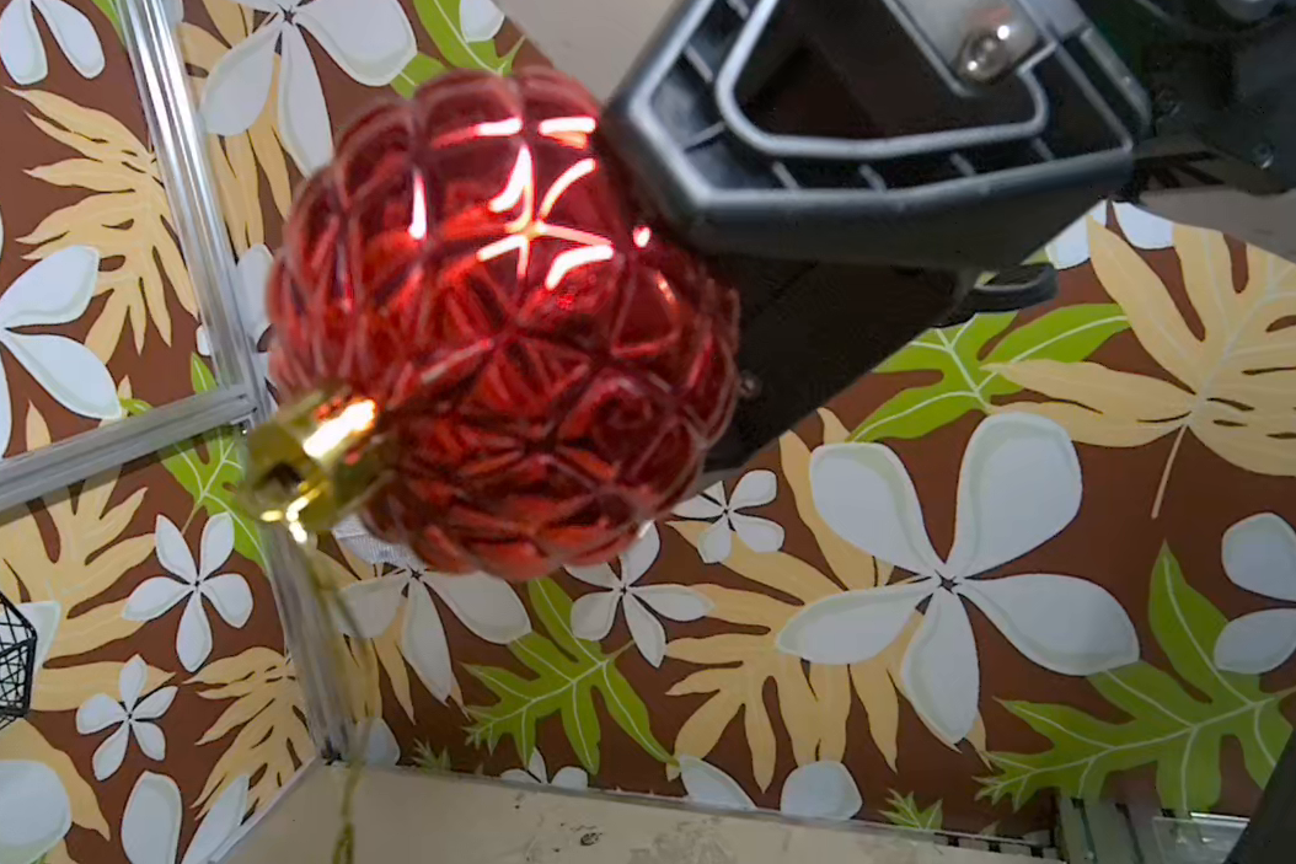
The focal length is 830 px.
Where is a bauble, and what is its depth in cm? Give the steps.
Location: (501, 320)
Endpoints: (348, 134), (638, 531)
Size in the image = sqrt((638 - 348)^2 + (531 - 134)^2) = 492 px
Actual size: about 4.8 cm
Distance from the camera = focal length * actual size / size in the image = 830 * 4.8 / 492 = 8.1 cm
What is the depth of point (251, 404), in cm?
85.8
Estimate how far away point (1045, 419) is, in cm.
58.4
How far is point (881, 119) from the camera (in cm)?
12.0
